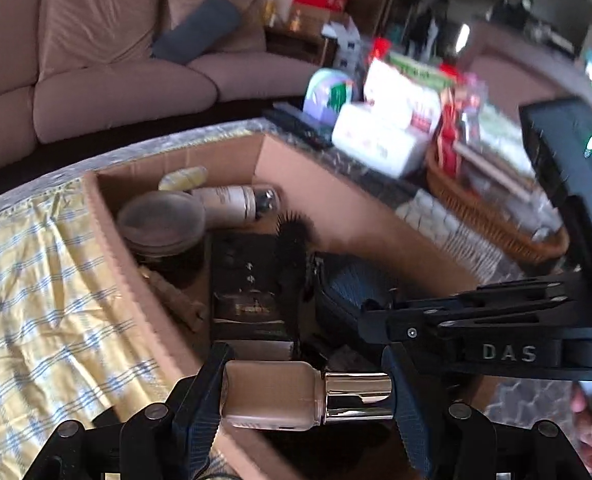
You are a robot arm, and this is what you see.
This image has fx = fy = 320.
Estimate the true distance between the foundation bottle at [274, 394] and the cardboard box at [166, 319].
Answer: 9.4 cm
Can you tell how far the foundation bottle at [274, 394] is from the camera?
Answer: 9.1 cm
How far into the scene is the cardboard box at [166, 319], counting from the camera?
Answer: 15.9 cm
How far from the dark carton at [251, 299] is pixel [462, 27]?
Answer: 369.8 cm
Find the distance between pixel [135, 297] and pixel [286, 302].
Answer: 14.6 cm
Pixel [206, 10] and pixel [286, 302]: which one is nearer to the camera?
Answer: pixel [286, 302]
